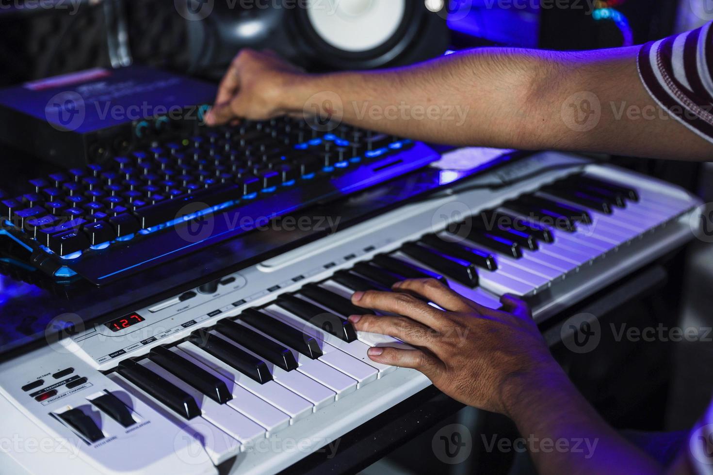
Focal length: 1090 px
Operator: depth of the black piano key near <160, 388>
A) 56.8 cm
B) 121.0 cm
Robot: A)
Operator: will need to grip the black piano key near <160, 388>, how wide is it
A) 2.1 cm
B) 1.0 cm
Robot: B)
